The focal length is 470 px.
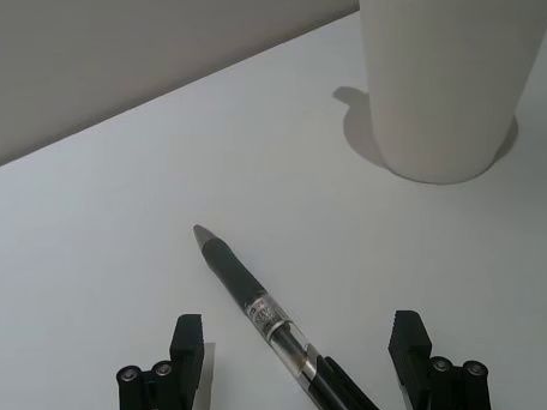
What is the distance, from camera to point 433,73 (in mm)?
188

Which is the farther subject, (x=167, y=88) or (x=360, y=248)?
(x=167, y=88)

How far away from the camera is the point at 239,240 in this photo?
220 millimetres

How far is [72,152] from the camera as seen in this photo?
292 millimetres

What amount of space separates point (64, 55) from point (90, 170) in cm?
7.4

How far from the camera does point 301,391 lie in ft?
0.533

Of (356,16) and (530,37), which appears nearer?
(530,37)

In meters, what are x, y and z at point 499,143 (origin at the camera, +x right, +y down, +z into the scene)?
(0.108, -0.029, 0.225)

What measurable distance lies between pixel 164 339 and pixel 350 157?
0.133m

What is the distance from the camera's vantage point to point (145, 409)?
0.146m

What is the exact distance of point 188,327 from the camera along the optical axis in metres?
0.167

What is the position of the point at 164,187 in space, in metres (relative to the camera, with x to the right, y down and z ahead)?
(-0.058, -0.009, 0.255)

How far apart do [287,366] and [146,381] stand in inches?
1.93

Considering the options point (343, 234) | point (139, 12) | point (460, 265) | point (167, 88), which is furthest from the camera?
point (167, 88)

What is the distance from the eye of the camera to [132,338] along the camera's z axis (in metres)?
0.189

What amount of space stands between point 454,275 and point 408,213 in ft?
0.127

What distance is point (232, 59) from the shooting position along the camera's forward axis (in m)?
0.356

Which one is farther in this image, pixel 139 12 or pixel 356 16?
pixel 356 16

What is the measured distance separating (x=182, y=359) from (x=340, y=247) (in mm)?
85

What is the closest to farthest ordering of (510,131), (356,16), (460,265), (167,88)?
1. (460,265)
2. (510,131)
3. (167,88)
4. (356,16)

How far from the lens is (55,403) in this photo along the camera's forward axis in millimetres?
173

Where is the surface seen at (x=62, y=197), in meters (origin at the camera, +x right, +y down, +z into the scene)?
(-0.116, -0.004, 0.262)

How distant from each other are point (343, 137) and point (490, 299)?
12.3 centimetres
